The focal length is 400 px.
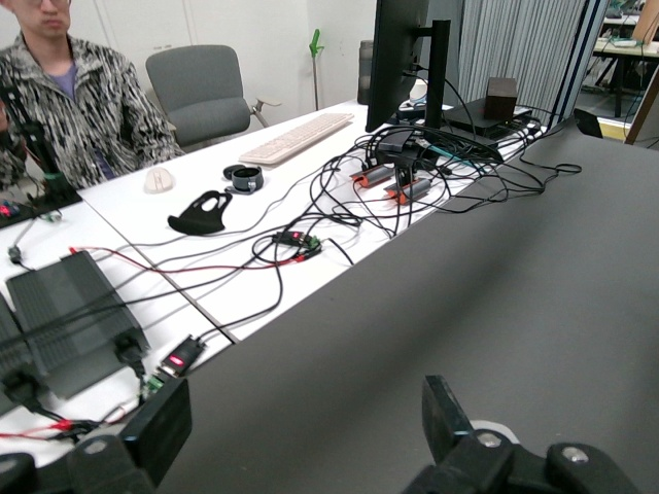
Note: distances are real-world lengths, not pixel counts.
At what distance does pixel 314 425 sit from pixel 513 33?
2.40m

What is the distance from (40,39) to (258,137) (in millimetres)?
706

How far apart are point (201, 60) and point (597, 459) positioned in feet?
7.05

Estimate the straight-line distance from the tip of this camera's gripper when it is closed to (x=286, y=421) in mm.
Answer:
339

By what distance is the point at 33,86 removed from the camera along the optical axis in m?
1.20

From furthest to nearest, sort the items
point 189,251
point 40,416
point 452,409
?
point 189,251 > point 40,416 > point 452,409

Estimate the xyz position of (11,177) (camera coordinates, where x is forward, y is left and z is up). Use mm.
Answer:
(1181, 958, 220)

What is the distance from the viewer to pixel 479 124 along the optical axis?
1117mm

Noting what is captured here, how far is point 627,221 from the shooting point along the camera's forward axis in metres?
0.79

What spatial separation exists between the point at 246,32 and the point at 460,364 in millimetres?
2248

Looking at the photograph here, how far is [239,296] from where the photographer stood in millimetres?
650

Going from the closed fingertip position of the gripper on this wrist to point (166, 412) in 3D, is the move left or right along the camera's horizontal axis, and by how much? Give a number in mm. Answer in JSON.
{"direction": "left", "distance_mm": 45}

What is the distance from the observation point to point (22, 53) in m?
1.19

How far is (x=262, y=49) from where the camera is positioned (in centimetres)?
229.3

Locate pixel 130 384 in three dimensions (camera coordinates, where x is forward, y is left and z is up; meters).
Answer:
(0.513, 0.263, -0.173)

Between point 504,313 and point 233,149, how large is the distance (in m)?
0.87

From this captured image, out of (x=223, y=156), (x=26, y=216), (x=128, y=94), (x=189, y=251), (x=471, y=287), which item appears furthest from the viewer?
(x=128, y=94)

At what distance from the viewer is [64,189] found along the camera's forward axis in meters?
0.92

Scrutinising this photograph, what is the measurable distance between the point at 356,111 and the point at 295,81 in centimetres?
130.4

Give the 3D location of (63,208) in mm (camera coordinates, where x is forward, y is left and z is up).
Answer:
(904, 616, 98)

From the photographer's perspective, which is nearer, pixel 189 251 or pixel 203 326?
pixel 203 326

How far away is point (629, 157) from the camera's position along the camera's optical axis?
1024mm

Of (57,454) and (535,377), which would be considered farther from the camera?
(535,377)

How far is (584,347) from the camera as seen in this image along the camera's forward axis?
54.3 centimetres

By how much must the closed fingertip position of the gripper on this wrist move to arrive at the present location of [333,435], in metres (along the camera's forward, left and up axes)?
(0.290, -0.011, -0.149)

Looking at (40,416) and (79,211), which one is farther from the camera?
(79,211)

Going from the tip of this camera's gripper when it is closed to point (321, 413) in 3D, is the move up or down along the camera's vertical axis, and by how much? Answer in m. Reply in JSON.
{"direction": "down", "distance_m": 0.132}
